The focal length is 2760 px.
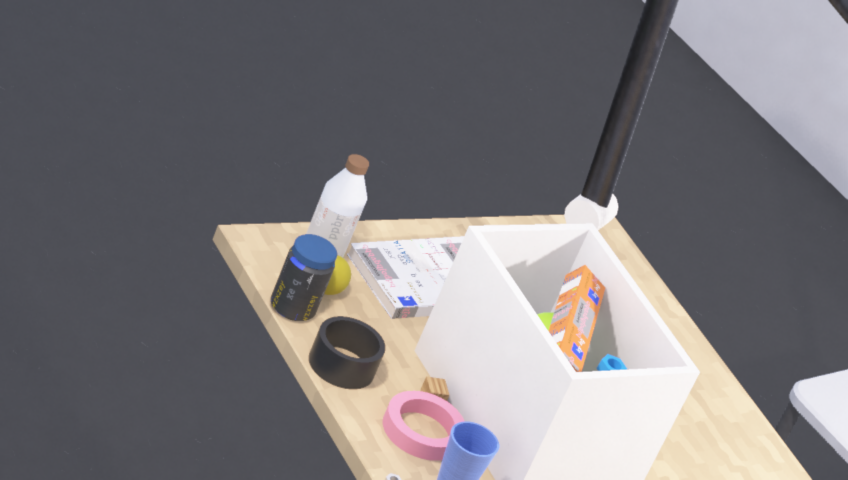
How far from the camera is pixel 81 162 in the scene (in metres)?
5.474

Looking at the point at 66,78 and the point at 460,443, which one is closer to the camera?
the point at 460,443

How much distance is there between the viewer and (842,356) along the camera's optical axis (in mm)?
5852

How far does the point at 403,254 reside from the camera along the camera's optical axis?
389.4 cm

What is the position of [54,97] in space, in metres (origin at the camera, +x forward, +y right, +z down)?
(5.621, -0.752, -0.290)

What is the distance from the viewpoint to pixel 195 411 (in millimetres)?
4987

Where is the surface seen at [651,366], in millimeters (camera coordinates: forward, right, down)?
(3618, 298, 166)

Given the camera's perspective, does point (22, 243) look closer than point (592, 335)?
No

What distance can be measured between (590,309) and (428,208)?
7.018 feet

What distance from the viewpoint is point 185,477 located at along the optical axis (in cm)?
483.5

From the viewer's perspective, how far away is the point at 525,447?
11.599ft

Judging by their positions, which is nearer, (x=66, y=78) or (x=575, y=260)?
(x=575, y=260)

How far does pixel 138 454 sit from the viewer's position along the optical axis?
4.841m

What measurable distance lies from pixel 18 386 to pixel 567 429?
1636mm

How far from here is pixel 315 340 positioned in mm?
3649

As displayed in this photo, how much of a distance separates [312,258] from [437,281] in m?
0.272

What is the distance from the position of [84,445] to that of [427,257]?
113.3 centimetres

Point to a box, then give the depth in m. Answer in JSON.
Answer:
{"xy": [576, 315], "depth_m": 3.606}
